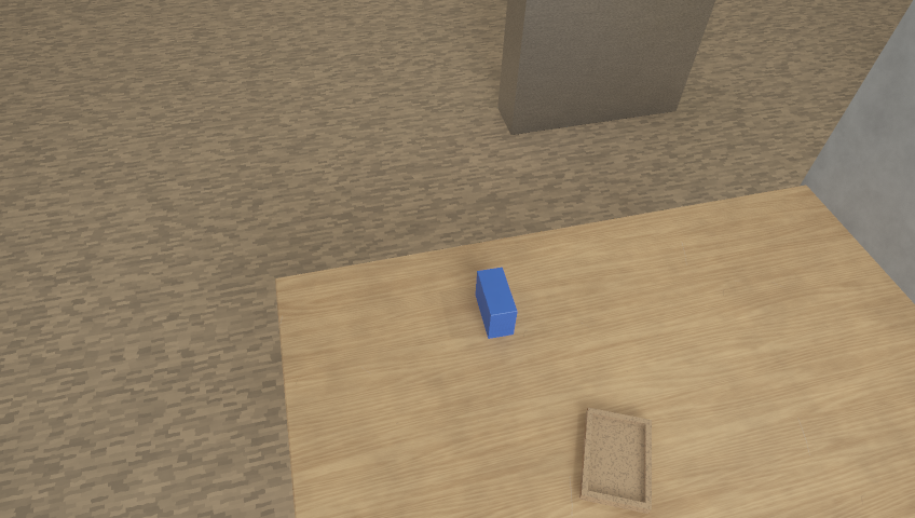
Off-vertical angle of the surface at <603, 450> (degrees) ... 90°
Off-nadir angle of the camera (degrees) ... 40°
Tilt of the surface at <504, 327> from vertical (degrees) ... 0°
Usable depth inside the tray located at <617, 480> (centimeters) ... 0.8 cm
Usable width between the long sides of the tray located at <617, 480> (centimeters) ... 7.1 cm
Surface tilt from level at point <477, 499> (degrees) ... 0°
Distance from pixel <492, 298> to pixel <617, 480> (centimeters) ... 29.6 cm
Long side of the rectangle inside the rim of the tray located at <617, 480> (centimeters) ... 10.7 cm
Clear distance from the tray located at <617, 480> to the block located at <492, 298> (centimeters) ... 15.7 cm
